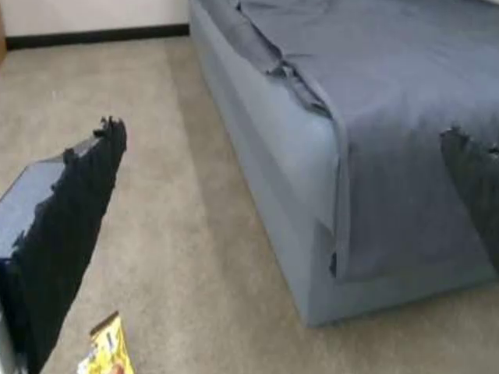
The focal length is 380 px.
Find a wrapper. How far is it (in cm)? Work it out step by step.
Pixel: (106, 357)
Endpoints: (79, 362), (127, 349)
Size in pixels = √((127 - 79)² + (362 - 349)²) = 50 px
Real size ≈ 7.6 cm
Depth = focal length · real size / size in pixels = 380 · 7.6 / 50 = 57.8 cm
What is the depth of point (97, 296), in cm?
69.6
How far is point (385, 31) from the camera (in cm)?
80.7
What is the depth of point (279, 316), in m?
0.67
